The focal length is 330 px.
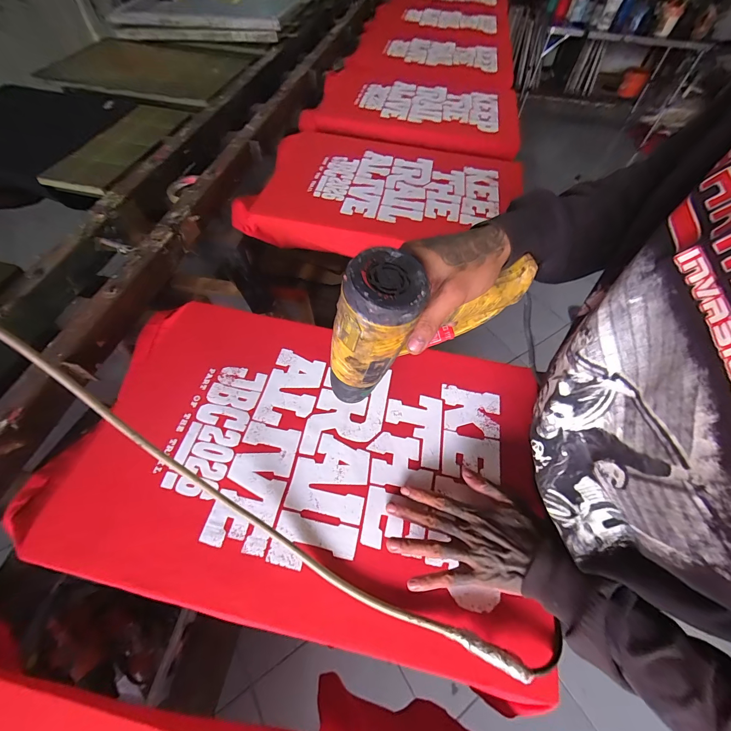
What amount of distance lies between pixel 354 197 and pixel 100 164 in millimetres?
620

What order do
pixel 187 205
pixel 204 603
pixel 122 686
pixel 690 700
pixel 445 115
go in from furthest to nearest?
pixel 445 115, pixel 122 686, pixel 187 205, pixel 204 603, pixel 690 700

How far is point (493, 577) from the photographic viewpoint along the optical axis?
34.6 cm

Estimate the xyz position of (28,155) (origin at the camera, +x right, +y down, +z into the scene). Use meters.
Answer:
(-0.888, -0.554, 0.869)

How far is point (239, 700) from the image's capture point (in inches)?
29.55

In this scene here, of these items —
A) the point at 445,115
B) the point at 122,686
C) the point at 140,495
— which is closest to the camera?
the point at 140,495

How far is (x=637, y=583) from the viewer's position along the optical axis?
287mm

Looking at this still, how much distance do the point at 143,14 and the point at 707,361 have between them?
1.786 m

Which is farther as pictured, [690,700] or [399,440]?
[399,440]

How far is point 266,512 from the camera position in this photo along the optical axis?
0.408m

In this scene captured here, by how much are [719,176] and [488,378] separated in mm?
344

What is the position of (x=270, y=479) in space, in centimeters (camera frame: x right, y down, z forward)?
(-12.4, 14.8, 42.9)

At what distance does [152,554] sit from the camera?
0.379 meters

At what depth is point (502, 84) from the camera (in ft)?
3.595

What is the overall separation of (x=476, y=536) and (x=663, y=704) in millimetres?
170

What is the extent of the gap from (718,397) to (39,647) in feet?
3.639

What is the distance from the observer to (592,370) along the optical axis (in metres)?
0.282

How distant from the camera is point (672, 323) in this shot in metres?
0.226

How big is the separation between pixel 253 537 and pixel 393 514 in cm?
17.0

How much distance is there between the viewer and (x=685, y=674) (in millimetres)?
254

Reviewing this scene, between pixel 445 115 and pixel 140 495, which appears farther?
pixel 445 115

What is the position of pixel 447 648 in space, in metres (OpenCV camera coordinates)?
(0.085, 0.293, 0.341)

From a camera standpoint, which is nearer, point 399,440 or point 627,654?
point 627,654
